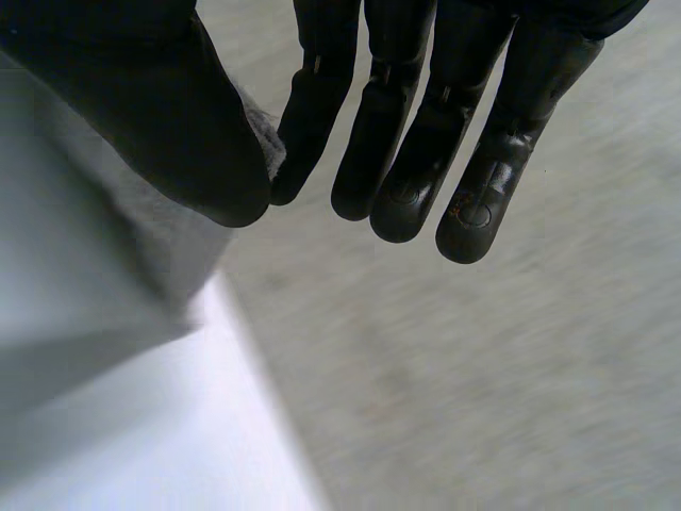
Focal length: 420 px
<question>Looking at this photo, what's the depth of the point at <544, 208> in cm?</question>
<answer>Around 46.1 centimetres.</answer>
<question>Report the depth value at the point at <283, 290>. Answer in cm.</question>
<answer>Approximately 47.5 centimetres.</answer>
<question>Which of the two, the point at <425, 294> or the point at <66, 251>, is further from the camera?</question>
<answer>Looks like the point at <425, 294>.</answer>
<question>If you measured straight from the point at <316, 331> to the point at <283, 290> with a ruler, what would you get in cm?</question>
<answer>Around 6.0 centimetres, point to point.</answer>
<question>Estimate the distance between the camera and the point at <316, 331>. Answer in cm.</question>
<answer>I'd say 46.4 centimetres.</answer>
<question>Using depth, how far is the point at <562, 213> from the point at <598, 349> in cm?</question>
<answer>Close to 14.8 centimetres.</answer>
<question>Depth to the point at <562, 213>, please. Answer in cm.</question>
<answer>That's 45.8 centimetres.</answer>
